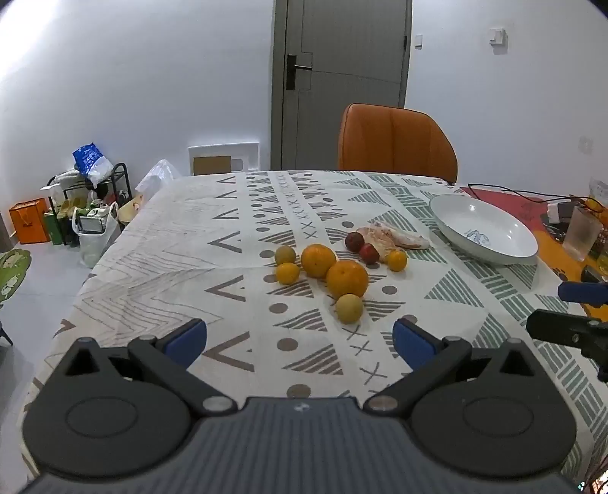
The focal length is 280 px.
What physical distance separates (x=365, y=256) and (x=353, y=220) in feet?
0.347

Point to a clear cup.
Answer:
(581,234)

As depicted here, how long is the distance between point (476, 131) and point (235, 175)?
3.826ft

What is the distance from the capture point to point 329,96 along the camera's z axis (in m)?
1.605

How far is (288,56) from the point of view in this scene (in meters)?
1.423

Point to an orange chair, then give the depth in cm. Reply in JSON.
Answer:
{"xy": [395, 141], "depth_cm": 90.4}

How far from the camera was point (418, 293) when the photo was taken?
0.304m

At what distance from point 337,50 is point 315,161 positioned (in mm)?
782

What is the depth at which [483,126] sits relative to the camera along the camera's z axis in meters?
1.017

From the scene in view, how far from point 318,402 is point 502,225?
534 mm

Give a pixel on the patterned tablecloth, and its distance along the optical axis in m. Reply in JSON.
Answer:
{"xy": [228, 213], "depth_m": 0.440}

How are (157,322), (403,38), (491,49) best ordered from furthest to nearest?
(403,38)
(491,49)
(157,322)

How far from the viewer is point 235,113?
1.585m

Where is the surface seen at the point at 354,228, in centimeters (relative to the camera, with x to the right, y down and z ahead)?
(8.0, -3.8, 41.5)

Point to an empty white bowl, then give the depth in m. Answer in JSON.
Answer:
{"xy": [483, 228], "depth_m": 0.442}

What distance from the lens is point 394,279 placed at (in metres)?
0.324

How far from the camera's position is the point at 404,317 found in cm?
27.4

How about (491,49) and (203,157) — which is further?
(203,157)

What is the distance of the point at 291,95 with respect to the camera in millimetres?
1571

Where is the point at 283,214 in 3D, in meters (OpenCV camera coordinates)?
(-0.027, -0.063, 0.442)

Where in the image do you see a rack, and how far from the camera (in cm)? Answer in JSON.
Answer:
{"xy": [87, 198], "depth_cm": 151.0}
